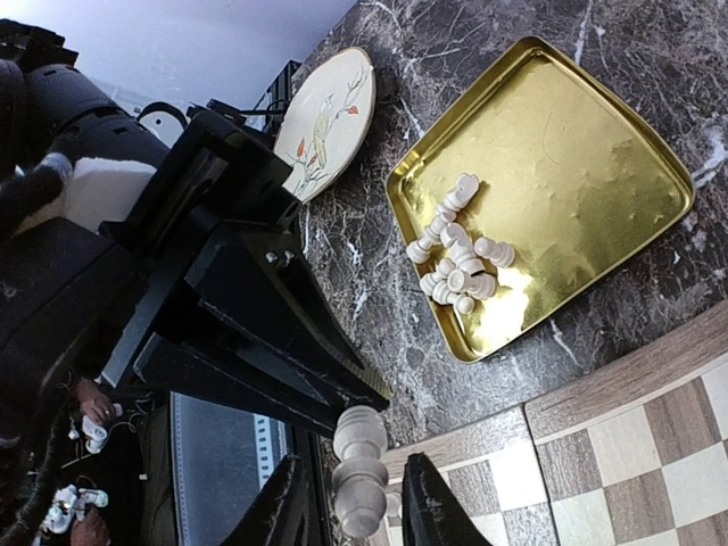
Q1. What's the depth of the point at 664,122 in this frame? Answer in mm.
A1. about 161 millimetres

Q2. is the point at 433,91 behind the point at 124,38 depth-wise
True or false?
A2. false

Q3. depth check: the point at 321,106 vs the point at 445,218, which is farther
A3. the point at 321,106

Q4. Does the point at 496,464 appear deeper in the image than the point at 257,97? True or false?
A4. false

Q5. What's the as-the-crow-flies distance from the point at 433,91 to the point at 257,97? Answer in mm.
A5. about 477 millimetres

